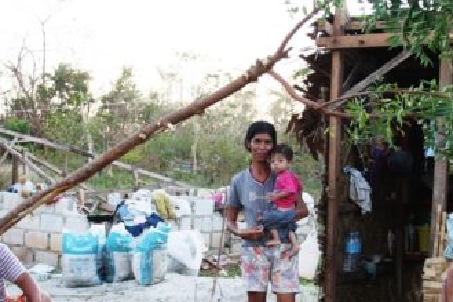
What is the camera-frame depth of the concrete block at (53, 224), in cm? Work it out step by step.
Edge pixels: (40, 222), (63, 222)
True span across the line of sight ~ 36.1 cm
Apparent span = 63 - 40 = 23 px
Focal length ~ 690 px
Distance from the camera = focal length * true span / apparent span = 690 * 36.1 / 23 = 1083.0 cm
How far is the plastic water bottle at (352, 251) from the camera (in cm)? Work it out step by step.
Edge pixels: (354, 231), (351, 271)
True span across the line of sight ~ 39.3 cm
Apparent span = sqrt((354 - 351)**2 + (271 - 231)**2) = 40 px
Distance from the camera = focal length * true span / apparent span = 690 * 39.3 / 40 = 677.9 cm
